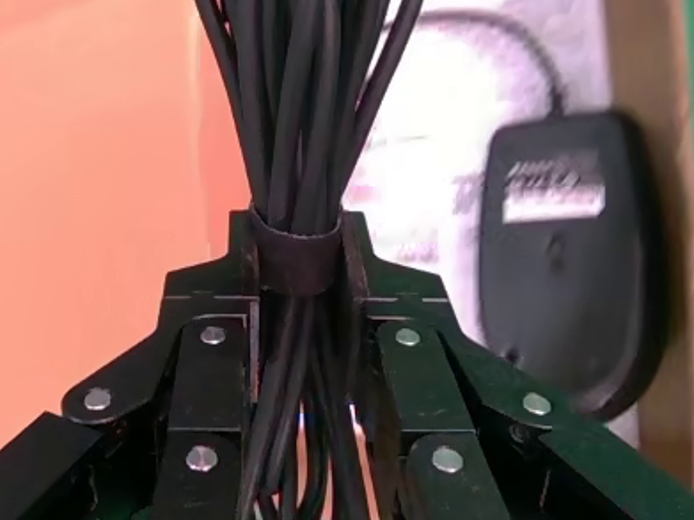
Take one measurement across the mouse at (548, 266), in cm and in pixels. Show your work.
Physical size ≈ 6.1 cm
Endpoints: (477, 269), (665, 263)
Size in the image = sqrt((665 - 477)^2 + (269 - 263)^2) = 188 px
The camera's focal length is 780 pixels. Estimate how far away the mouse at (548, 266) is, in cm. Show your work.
Depth = focal length * physical size / size in the image = 780 * 6.1 / 188 = 25.3 cm
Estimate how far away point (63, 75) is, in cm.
41.5
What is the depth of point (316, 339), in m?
0.157
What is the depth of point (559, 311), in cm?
26.2
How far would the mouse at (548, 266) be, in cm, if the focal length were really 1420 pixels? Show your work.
Depth = focal length * physical size / size in the image = 1420 * 6.1 / 188 = 46.1 cm
